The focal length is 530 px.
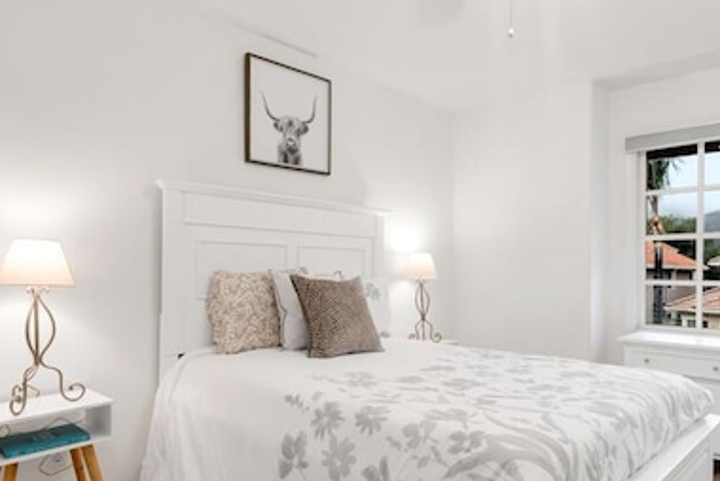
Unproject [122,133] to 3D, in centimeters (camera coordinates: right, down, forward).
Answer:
(-113, -51, 268)

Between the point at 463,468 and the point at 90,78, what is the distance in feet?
7.81

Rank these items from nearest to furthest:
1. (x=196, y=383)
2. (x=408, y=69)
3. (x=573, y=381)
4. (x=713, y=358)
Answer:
(x=573, y=381) < (x=196, y=383) < (x=713, y=358) < (x=408, y=69)

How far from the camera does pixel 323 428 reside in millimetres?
1685

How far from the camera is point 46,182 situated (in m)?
2.45

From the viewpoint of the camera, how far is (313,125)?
11.3 feet

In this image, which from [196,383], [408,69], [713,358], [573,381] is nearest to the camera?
[573,381]

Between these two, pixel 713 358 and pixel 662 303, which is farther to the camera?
pixel 662 303

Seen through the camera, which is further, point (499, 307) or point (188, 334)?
point (499, 307)

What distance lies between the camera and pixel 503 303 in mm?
4108

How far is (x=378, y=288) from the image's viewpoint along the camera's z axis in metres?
3.55

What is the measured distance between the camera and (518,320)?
13.1ft

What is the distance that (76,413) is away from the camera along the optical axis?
2.36m

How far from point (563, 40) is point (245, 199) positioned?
2055 millimetres

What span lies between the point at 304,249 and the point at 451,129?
78.4 inches

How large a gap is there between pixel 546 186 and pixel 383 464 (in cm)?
294

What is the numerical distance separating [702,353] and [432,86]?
2508mm

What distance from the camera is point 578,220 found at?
145 inches

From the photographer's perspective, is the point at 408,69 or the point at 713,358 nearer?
the point at 713,358

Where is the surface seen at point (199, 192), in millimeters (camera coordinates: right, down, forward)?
(-809, -242, 2814)

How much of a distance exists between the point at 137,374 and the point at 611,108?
3.57 m

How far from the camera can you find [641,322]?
3.73 metres

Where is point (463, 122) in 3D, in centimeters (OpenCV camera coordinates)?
(88, -99, 449)
